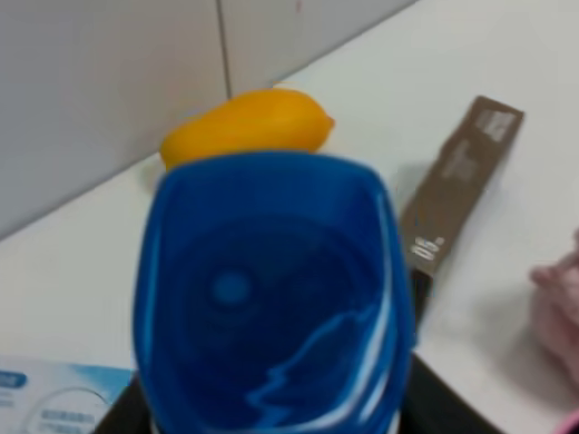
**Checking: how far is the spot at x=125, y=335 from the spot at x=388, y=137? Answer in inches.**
Around 9.9 in, point to point.

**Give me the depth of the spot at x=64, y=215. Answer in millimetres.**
Approximately 471 mm.

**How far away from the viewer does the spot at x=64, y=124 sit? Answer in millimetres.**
I'd say 436 mm.

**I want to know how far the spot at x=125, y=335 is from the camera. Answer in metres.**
About 0.405 m from the camera.

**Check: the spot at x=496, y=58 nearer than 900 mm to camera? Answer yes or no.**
yes

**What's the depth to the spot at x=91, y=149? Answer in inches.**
Estimated at 18.4 in.

